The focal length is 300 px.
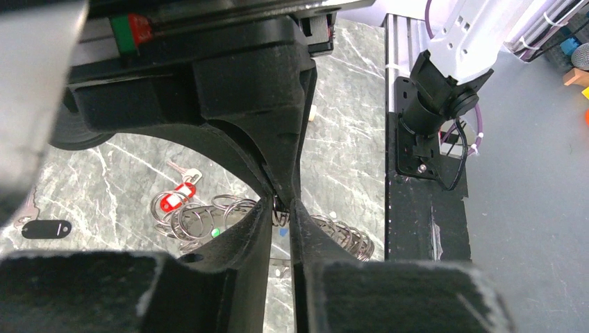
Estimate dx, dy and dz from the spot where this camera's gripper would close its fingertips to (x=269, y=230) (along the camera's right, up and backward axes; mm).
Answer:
(-5, -10, 15)

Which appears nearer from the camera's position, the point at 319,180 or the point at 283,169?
the point at 283,169

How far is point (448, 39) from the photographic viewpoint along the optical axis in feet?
1.11

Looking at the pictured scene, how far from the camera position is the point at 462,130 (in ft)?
1.54

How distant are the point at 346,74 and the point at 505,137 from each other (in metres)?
0.30

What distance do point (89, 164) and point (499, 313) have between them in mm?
469

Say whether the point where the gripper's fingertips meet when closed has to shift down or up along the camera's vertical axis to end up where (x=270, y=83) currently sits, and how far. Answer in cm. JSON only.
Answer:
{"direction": "up", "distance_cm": 3.5}

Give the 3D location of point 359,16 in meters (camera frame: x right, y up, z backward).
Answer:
(0.142, 0.329, -0.645)

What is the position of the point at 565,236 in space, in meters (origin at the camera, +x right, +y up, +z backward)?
(0.399, -0.101, -0.435)

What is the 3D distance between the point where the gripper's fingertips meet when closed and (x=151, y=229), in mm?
282

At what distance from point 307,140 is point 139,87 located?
397mm

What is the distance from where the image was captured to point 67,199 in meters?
0.37

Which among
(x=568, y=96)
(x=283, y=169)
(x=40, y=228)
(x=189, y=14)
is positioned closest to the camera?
(x=189, y=14)

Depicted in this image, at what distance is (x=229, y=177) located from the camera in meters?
0.41

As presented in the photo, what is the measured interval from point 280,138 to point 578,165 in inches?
24.89

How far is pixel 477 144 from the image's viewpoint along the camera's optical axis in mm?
487

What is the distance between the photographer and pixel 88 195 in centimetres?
37.6

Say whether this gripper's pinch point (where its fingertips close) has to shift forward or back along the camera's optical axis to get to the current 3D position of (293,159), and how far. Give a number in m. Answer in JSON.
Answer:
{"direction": "back", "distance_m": 0.031}

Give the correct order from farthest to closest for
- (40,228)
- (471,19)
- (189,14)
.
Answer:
1. (40,228)
2. (471,19)
3. (189,14)

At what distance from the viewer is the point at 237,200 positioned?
15.62 inches

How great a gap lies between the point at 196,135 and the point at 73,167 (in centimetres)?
39.1

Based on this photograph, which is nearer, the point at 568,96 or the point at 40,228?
the point at 40,228

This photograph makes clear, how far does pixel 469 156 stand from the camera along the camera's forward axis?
18.96 inches

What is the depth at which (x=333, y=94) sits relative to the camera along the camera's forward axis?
0.51 m

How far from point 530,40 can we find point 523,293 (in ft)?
1.69

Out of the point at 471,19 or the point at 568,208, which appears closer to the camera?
the point at 471,19

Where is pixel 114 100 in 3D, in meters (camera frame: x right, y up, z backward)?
(-0.041, 0.016, -0.068)
